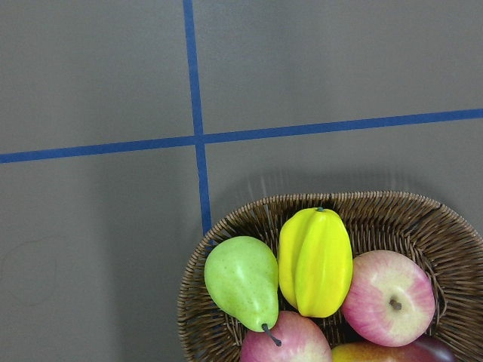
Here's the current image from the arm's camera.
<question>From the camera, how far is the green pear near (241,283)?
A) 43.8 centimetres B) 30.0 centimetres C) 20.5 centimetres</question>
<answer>B</answer>
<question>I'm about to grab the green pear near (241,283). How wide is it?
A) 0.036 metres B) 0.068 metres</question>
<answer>B</answer>
